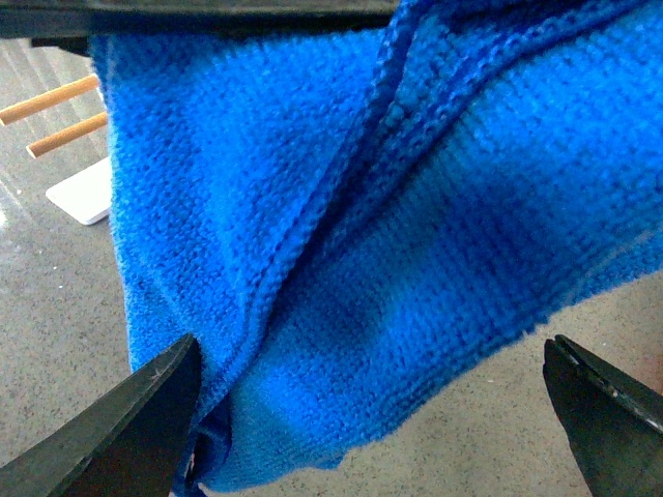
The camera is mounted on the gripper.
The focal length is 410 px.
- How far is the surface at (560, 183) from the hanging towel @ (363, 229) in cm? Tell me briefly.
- Looks like 3.1 centimeters.
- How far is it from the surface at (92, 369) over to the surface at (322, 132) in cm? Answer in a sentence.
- I'd say 37.8 centimeters.
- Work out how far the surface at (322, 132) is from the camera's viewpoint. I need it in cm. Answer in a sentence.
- It's about 6.8 centimeters away.
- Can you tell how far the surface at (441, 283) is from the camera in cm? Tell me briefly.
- Somewhere near 6.9 centimeters.
